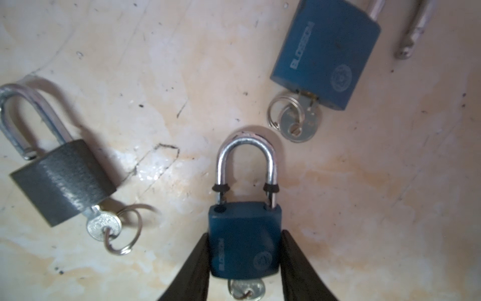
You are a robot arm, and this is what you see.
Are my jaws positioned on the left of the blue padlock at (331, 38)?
Yes

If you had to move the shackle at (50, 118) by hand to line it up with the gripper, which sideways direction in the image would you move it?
Right

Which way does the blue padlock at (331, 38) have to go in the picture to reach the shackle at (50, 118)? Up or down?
Down

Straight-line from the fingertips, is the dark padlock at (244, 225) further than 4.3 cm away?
No

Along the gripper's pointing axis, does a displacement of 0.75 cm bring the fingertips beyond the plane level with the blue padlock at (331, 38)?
No

